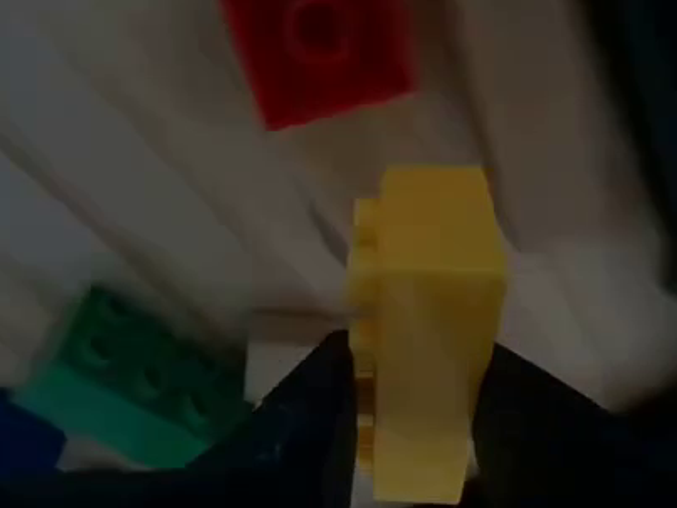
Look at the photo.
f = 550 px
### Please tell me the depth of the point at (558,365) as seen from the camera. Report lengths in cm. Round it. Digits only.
19

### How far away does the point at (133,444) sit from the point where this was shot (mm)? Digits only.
149

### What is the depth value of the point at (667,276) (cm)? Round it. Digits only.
15

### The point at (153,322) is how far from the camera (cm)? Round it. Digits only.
16

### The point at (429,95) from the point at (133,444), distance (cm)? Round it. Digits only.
12

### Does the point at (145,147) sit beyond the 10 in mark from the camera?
No.

